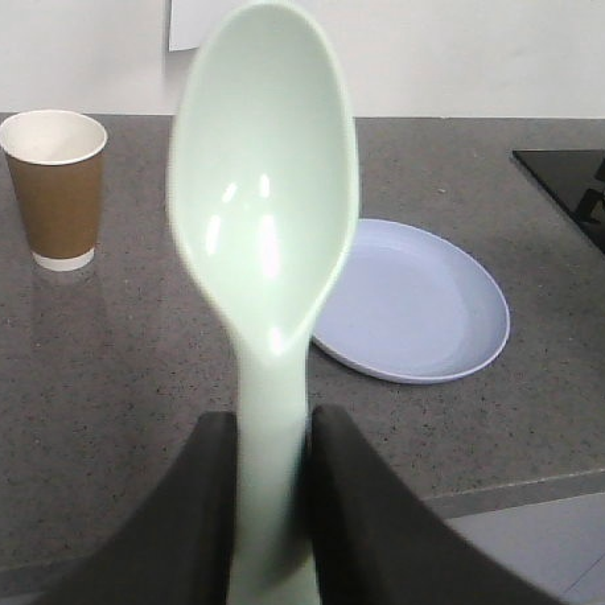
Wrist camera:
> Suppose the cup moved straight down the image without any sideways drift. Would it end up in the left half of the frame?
Yes
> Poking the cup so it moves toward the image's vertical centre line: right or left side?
Left
